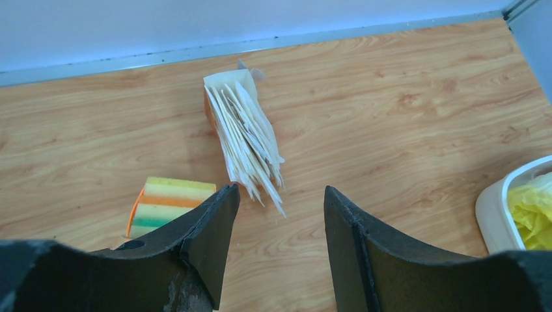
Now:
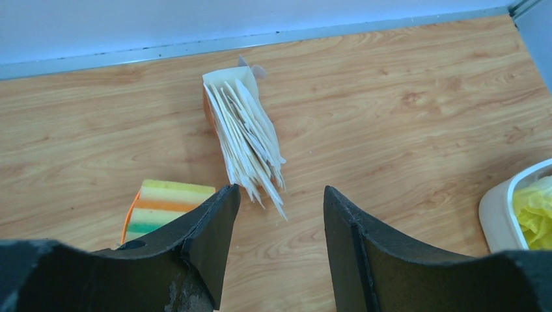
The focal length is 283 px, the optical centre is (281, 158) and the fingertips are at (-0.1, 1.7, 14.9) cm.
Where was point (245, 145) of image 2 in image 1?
[244, 145]
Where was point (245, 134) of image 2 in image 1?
[245, 134]
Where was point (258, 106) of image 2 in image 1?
[257, 108]
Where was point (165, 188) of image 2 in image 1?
[168, 184]
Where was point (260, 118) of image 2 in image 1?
[259, 118]
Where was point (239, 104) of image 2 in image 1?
[238, 105]
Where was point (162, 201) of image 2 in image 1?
[165, 197]
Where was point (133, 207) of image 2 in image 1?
[138, 203]
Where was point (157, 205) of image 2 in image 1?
[160, 201]
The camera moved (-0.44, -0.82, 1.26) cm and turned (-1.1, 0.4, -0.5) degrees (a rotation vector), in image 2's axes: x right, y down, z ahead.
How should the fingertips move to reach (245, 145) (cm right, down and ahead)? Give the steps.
In image 1: (244, 145)
Lens distortion: small
Without the rotation = (244, 145) rotated by (1.1, -0.4, 0.5) degrees = (242, 139)
Disparity in y = 139 - 145 = -6 px, too small to triangulate
Depth ≈ 31.4 cm
Right of the camera = (x - centre x) * depth / focal length = (245 - 281) * 31.4 / 283 = -4.0 cm
Down from the camera = (y - centre y) * depth / focal length = (145 - 158) * 31.4 / 283 = -1.4 cm
From the fingertips = (right, down, depth) - fingertips = (-4.0, -1.4, 31.4) - (-0.1, 1.7, 14.9) = (-3.9, -3.1, 16.5) cm
Between the fingers? no
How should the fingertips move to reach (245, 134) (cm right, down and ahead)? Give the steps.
In image 1: (245, 134)
Lens distortion: small
Without the rotation = (245, 134) rotated by (1.1, -0.4, 0.5) degrees = (243, 128)
Disparity in y = 128 - 134 = -6 px, too small to triangulate
Depth ≈ 32.3 cm
Right of the camera = (x - centre x) * depth / focal length = (245 - 281) * 32.3 / 283 = -4.1 cm
Down from the camera = (y - centre y) * depth / focal length = (134 - 158) * 32.3 / 283 = -2.7 cm
From the fingertips = (right, down, depth) - fingertips = (-4.1, -2.7, 32.3) - (-0.1, 1.7, 14.9) = (-4.0, -4.4, 17.4) cm
Between the fingers? no
